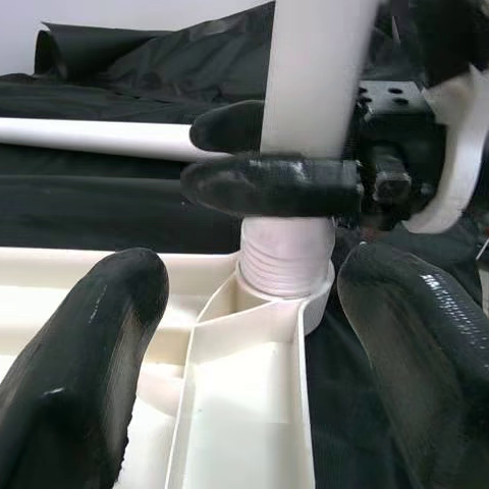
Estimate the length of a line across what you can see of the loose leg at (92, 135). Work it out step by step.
Real span: about 2.5 cm
Edge pixels: (91, 152), (93, 122)
Apparent span = sqrt((93 - 91)^2 + (152 - 122)^2) = 30 px
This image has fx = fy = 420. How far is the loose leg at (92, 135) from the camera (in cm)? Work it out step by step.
Depth = focal length * real span / apparent span = 420 * 2.5 / 30 = 35.0 cm
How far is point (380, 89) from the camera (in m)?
0.181
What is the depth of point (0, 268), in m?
0.224
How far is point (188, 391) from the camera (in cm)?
18.1
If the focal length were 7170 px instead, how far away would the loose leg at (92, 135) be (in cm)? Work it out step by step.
Depth = focal length * real span / apparent span = 7170 * 2.5 / 30 = 597.5 cm
